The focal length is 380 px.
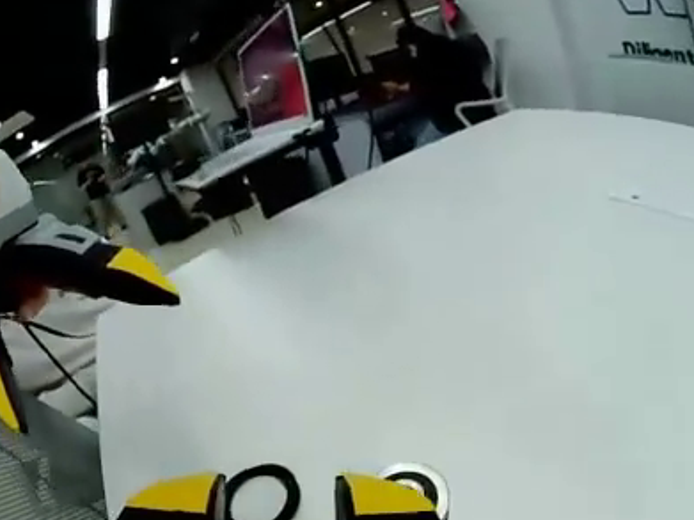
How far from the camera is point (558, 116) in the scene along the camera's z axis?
2.675ft

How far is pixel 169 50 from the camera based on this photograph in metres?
3.82

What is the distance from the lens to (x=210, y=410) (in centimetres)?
24.5

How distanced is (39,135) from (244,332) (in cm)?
520.9

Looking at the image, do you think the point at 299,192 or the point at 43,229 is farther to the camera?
the point at 299,192

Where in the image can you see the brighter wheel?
[421, 483]

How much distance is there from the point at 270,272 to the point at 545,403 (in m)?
0.33

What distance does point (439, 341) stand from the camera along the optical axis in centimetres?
25.5

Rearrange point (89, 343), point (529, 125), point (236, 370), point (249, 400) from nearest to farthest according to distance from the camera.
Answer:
point (249, 400) → point (236, 370) → point (89, 343) → point (529, 125)

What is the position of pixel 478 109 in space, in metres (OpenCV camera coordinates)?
(0.732, -0.808, 1.823)

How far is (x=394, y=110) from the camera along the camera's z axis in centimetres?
193.9

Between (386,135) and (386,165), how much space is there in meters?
1.36

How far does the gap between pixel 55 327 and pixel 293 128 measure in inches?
26.88

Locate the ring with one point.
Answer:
(263, 467)

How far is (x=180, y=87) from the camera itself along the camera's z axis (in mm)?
4386

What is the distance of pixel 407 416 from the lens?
0.21 metres

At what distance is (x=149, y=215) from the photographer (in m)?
3.11

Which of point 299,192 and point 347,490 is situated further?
point 299,192

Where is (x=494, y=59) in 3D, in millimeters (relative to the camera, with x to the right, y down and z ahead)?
(942, -1211, 1924)
